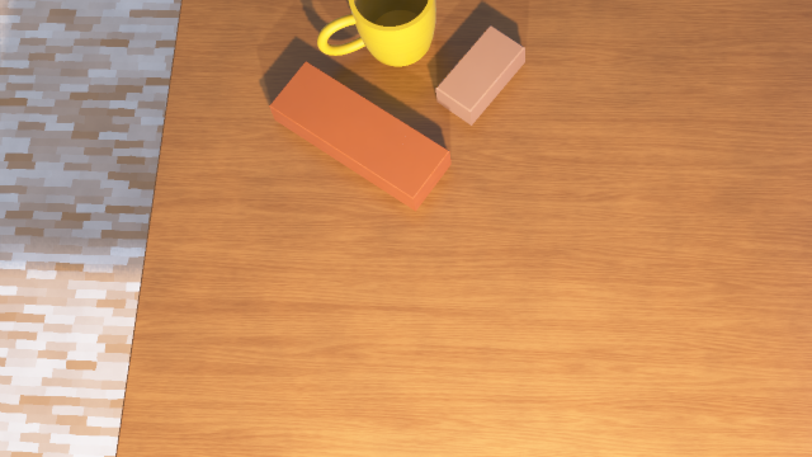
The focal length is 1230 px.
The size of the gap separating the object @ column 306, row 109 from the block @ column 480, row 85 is 0.043 meters.
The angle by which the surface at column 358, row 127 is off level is 0°.
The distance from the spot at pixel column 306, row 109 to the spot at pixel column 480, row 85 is 0.165 meters.
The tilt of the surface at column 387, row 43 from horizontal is 88°.
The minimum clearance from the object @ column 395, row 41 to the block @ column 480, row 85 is 0.037 meters.
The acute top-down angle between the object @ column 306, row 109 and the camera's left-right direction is 36°.
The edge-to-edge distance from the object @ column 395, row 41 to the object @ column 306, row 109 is 0.015 meters.
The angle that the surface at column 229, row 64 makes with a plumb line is 90°.
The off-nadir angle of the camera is 21°.
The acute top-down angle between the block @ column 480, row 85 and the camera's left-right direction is 51°.
